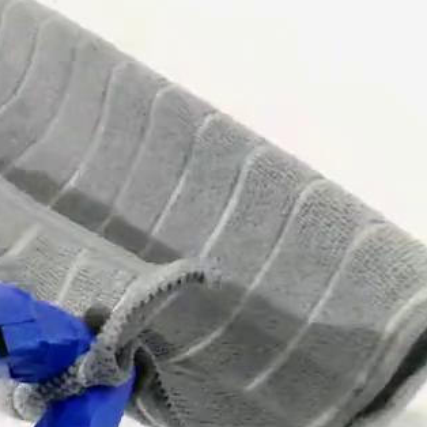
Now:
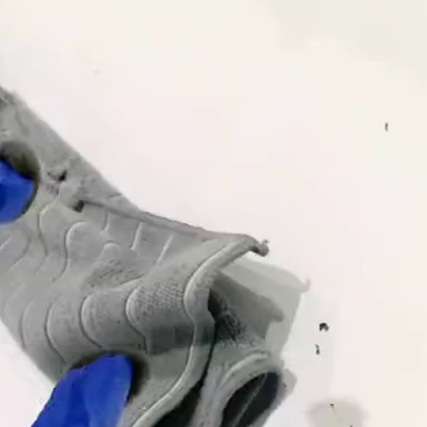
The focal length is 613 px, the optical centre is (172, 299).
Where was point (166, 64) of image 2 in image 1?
out of view
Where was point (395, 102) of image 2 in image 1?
out of view
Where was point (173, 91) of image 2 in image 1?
out of view
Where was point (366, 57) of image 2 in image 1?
out of view
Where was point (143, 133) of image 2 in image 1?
out of view
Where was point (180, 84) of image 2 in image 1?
out of view
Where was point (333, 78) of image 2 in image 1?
out of view
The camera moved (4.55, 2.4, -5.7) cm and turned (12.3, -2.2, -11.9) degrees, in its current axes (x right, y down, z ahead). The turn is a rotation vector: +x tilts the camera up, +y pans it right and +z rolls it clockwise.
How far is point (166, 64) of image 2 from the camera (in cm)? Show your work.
Match in image 1: out of view, so can't triangulate
Depth ≈ 31.4 cm
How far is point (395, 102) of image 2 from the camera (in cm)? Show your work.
Match in image 1: out of view, so can't triangulate
Depth ≈ 22.9 cm
